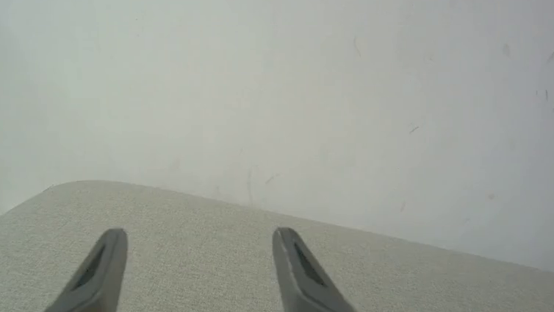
Question: From this vantage point, how far off is the point at <244, 151>?
Answer: Approximately 65.3 cm.

Question: In this picture, how far from the camera is the point at <466, 196>?
Answer: Approximately 64.5 cm.

Question: Could you work out the distance between the point at <1, 297> and the point at <54, 31>?
Answer: Approximately 52.3 cm.

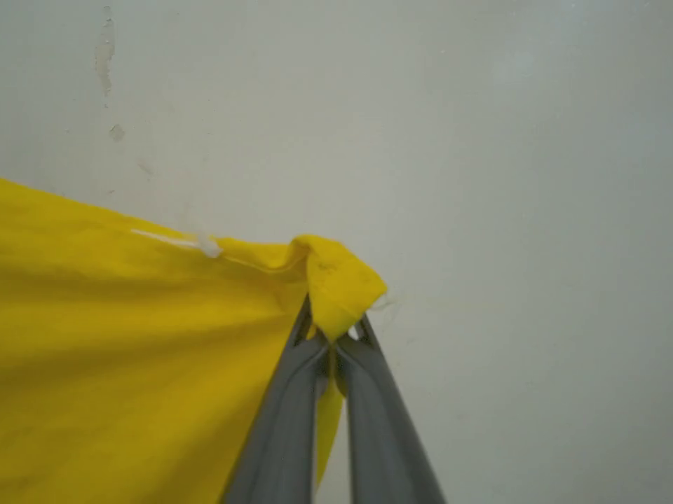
Question: From this vantage point, how far off is the point at <394, 176>?
Answer: Approximately 33.3 cm.

Question: In this picture, how far from the camera is the point at <420, 33>?
Answer: Approximately 33.6 cm.

Question: Could you work out the distance between the point at <536, 141> and the point at <420, 33>?
Answer: Approximately 14.9 cm.

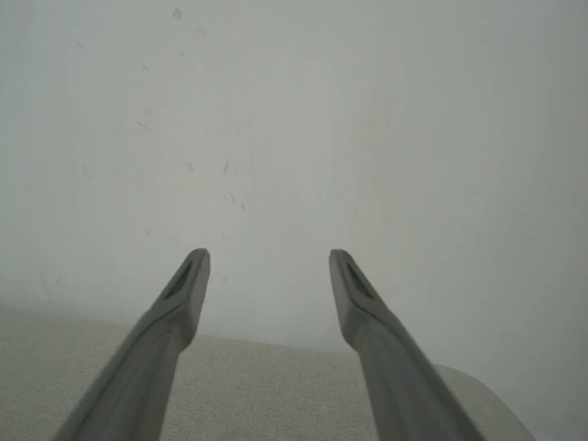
Question: From this vantage point, how far off is the point at <315, 186>?
Answer: Approximately 53.2 cm.

Question: In this picture, how far from the camera is the point at <516, 356>?
Answer: Approximately 56.8 cm.

Question: Could you work out the distance between the point at <7, 294> and the point at <217, 196>?
Answer: Approximately 54.7 cm.

